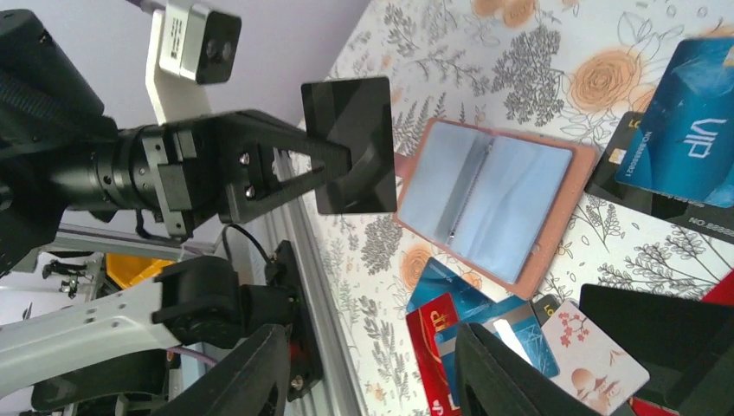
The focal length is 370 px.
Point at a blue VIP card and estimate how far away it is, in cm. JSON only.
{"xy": [508, 318], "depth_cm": 25.2}
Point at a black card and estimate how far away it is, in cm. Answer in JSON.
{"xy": [347, 116], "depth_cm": 22.7}
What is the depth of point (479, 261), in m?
0.269
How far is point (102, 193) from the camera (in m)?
0.238
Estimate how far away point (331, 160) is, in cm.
23.1
